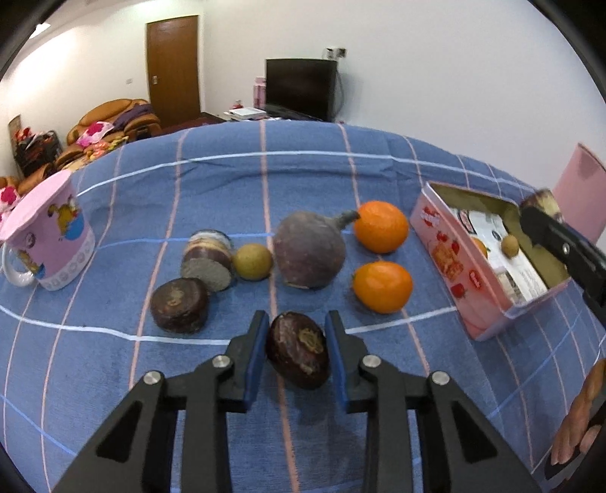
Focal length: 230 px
Operator: The spot at pixel 372,336 is how far from the dark fruit seen at 298,349, in meters? Just the number.
Robot: 0.060
Operator: The spot at pixel 225,377 or the spot at pixel 446,295: which one is farther away from the camera?
Robot: spot at pixel 446,295
Operator: How far is the spot at pixel 114,211 from me, looking through this camera, in meters? Just the number.
Robot: 0.196
